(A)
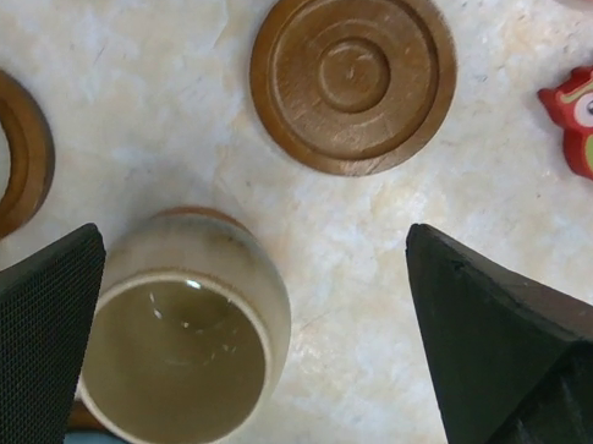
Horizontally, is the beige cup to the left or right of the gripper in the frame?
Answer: Left
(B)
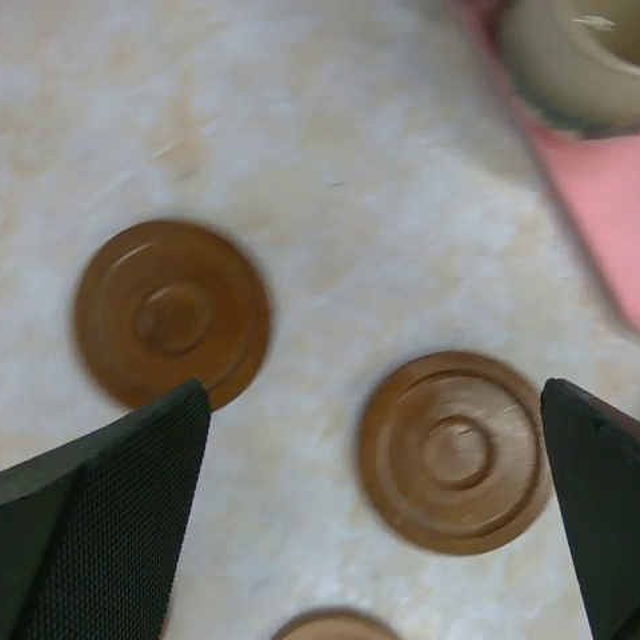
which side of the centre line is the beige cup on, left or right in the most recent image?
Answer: Right
